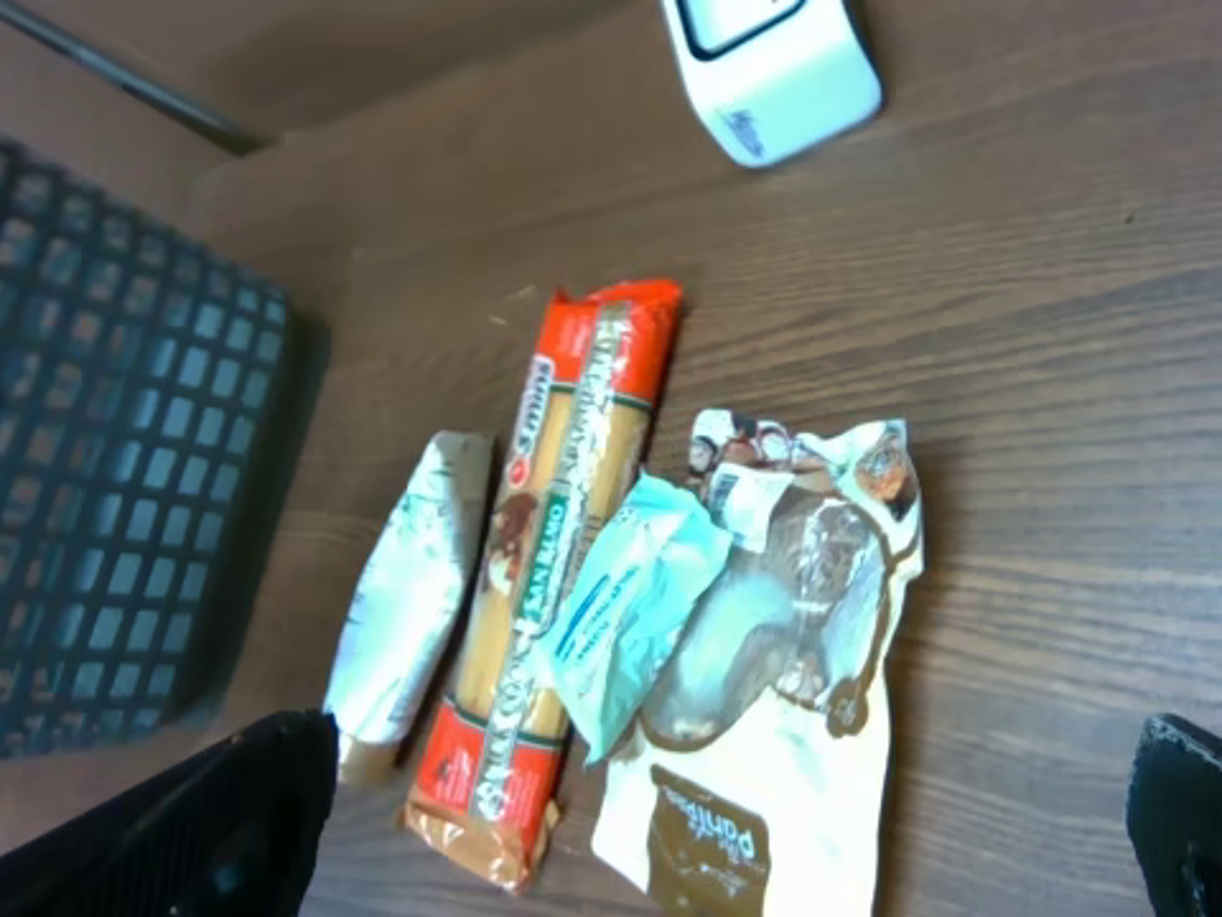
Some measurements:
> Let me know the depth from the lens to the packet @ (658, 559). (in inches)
about 14.8 in
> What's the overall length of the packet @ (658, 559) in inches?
about 4.5 in
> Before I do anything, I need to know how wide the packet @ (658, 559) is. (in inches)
about 2.1 in
